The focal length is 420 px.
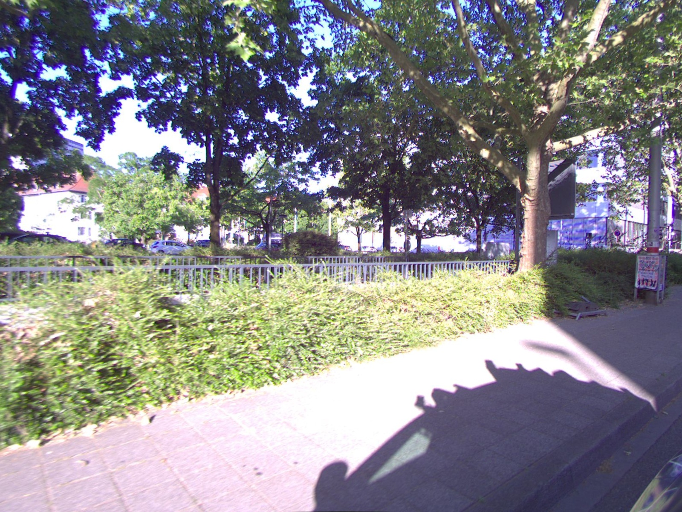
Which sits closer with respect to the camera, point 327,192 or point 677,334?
point 677,334

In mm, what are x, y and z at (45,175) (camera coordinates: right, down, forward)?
(-14340, -3774, 20588)

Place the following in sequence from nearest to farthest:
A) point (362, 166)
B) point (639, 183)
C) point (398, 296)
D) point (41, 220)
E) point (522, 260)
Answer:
point (398, 296)
point (522, 260)
point (362, 166)
point (639, 183)
point (41, 220)

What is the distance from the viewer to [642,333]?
6988 mm

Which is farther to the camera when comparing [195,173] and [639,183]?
[639,183]

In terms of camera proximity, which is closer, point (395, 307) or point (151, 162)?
point (395, 307)

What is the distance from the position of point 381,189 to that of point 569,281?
12582mm

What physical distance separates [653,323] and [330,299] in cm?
643

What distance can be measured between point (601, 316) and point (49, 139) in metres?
18.8

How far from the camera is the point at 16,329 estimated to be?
370 cm

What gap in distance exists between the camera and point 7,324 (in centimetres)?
377

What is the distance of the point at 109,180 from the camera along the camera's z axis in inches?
2532

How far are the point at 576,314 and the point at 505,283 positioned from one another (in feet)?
4.85

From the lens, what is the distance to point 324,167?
22.9 metres

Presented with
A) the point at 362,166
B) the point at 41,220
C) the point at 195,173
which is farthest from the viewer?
the point at 41,220

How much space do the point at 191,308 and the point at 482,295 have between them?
453 cm

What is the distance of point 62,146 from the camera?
19798mm

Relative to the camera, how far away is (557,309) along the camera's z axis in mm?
8559

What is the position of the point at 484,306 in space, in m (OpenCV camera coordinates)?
(2.35, 0.79, 6.92)

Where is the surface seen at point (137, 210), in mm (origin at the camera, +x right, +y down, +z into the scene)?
(-25792, -5570, 53641)

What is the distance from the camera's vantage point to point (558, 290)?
8397mm

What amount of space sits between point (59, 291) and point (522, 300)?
694 centimetres

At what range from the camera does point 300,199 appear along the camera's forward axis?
27.6 metres
